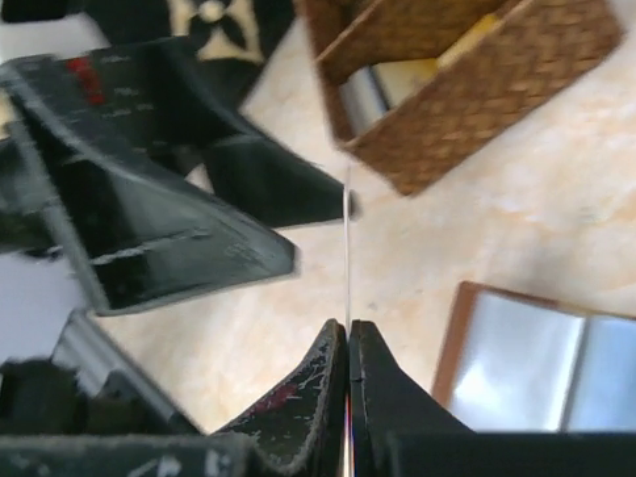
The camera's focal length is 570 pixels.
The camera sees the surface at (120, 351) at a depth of 71.0 centimeters.
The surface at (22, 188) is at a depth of 25.9 centimeters.
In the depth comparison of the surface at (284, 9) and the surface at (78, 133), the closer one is the surface at (78, 133).
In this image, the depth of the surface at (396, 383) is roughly 9.7 centimeters.
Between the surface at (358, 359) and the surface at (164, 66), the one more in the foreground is the surface at (358, 359).
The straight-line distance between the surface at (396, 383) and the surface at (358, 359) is 1.5 centimeters.
